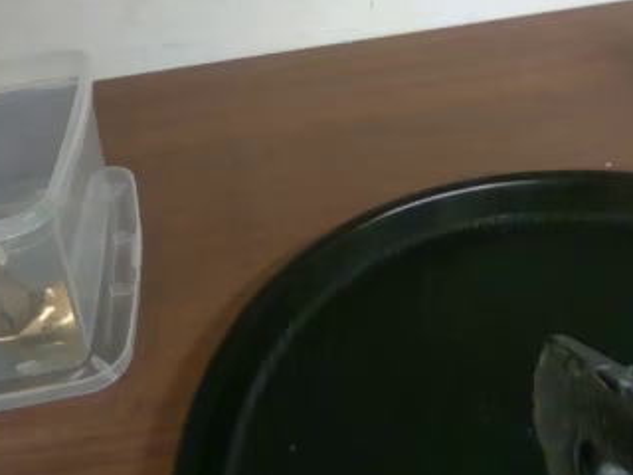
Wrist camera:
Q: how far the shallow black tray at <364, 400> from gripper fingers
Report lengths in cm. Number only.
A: 20.9
